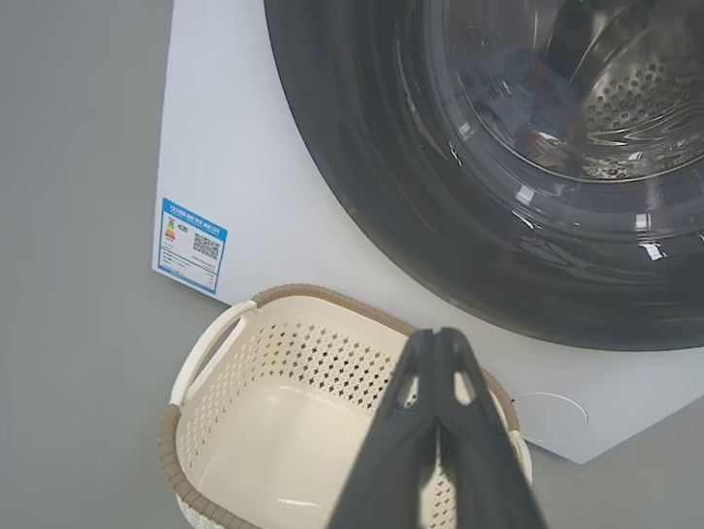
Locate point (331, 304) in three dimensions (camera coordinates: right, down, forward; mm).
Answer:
(-18, 39, 484)

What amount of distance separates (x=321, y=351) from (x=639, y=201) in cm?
34.6

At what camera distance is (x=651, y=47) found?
28.0 cm

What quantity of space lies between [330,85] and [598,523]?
0.579m

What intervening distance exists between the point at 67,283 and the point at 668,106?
0.587m

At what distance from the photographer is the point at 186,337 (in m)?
0.555

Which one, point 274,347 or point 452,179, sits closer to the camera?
point 452,179

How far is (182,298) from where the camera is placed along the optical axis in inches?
23.00

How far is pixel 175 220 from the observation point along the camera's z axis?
510mm

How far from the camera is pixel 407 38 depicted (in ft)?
1.003

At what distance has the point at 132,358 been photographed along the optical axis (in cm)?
52.3

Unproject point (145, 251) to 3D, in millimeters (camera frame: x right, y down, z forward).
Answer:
(-234, -15, 607)

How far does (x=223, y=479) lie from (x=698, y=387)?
0.477 m

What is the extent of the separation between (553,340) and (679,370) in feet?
0.521

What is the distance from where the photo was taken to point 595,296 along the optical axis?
348 mm

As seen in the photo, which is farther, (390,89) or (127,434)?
(127,434)

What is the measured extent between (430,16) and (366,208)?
14.0 cm

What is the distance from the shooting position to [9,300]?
52.5 centimetres

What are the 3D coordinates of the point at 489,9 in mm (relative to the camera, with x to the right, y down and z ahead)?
(89, -169, 299)

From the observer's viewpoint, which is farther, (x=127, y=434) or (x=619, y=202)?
(x=127, y=434)

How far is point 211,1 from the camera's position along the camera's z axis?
34.9 centimetres
